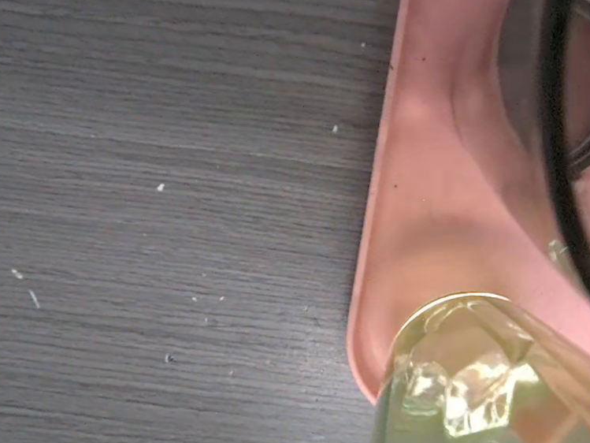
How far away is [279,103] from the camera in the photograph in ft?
0.648

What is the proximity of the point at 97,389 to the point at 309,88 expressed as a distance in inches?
5.75

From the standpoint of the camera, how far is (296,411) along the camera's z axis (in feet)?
0.720

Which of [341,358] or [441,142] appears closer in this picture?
[441,142]

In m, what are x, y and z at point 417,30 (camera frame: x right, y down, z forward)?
(0.042, -0.059, 0.185)

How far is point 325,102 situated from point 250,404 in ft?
0.390

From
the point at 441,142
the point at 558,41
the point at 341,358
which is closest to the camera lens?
the point at 558,41

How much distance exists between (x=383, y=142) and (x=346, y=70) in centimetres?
2.7

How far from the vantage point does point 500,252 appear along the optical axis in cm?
19.5

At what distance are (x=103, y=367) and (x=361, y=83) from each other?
5.88 inches

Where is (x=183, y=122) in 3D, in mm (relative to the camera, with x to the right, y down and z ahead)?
(-39, -32, 203)

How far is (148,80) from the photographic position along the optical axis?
0.202m

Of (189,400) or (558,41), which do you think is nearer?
(558,41)

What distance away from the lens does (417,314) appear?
0.665 feet

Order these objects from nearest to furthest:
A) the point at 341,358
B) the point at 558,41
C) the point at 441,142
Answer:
1. the point at 558,41
2. the point at 441,142
3. the point at 341,358

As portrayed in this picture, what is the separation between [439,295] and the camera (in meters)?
0.200

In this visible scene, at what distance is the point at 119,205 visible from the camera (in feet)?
0.695

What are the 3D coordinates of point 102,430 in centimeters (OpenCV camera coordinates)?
(-8.3, 8.6, 23.1)

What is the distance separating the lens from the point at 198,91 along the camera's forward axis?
7.89 inches

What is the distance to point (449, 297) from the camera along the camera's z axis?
20.3 centimetres

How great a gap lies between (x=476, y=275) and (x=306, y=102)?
88mm

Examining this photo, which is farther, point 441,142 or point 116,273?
point 116,273

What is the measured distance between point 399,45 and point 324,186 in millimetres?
52
